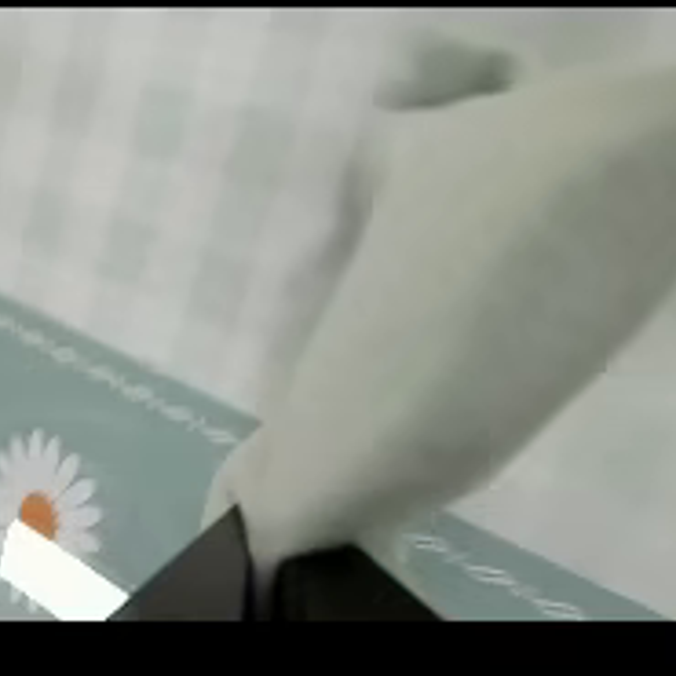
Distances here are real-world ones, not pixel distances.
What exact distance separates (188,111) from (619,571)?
0.344m

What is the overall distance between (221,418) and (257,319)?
0.213 feet

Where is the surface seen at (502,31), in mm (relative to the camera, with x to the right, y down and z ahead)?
(76, -143, 405)

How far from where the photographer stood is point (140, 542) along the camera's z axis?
1.741 ft

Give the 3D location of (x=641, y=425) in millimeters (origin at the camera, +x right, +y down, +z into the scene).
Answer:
(133, 39, 383)

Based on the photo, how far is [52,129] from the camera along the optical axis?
0.566 m

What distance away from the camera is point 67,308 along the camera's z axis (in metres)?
0.563

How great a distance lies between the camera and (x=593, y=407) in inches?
15.44

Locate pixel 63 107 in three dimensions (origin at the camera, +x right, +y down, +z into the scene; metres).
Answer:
(-0.186, -0.157, 0.561)

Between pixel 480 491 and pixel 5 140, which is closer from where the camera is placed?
pixel 480 491

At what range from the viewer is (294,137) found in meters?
0.464

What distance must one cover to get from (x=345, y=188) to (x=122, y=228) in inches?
6.55

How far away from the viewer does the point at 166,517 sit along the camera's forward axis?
20.46 inches

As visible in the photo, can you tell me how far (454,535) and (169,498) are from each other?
0.620 feet

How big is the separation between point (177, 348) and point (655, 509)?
0.281 m

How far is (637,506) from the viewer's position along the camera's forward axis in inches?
15.18

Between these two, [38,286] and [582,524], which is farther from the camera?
[38,286]

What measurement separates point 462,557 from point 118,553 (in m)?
0.240

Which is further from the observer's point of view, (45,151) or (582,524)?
(45,151)

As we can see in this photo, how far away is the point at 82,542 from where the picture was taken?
0.558m

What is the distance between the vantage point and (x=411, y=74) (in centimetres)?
42.8
